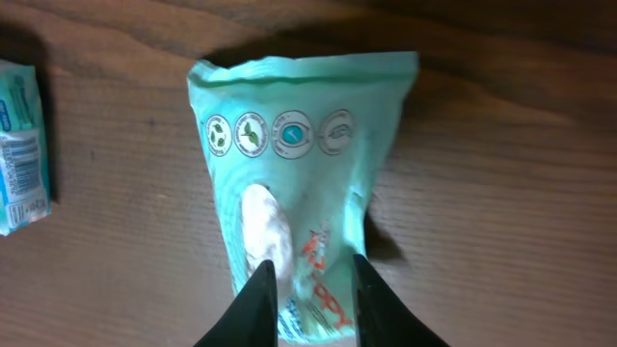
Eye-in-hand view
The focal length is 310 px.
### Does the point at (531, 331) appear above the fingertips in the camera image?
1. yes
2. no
2

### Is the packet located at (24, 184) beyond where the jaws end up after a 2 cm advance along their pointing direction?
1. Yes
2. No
1

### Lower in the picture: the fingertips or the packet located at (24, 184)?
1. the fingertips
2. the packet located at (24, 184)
1

